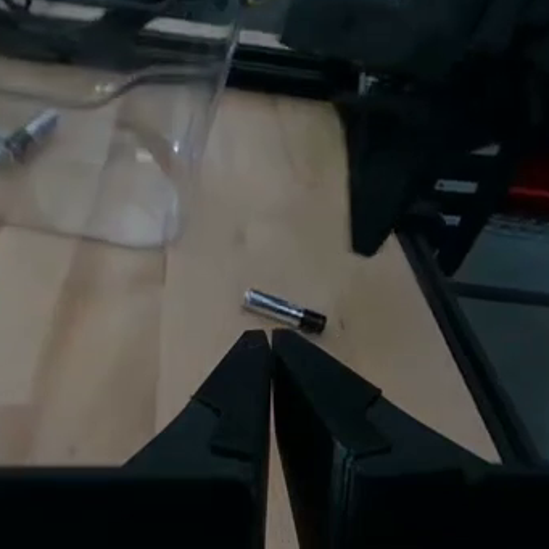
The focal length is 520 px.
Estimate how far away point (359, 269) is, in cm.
31.5
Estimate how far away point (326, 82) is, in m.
0.493
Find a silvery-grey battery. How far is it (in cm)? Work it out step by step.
Location: (263, 305)
Endpoints: (243, 296), (325, 327)
Size in pixels = sqrt((325 - 243)^2 + (327 - 296)^2) = 88 px
Physical size ≈ 4.5 cm
Distance from the camera = focal length * physical size / size in pixels = 520 * 4.5 / 88 = 26.6 cm
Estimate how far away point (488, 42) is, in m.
0.201
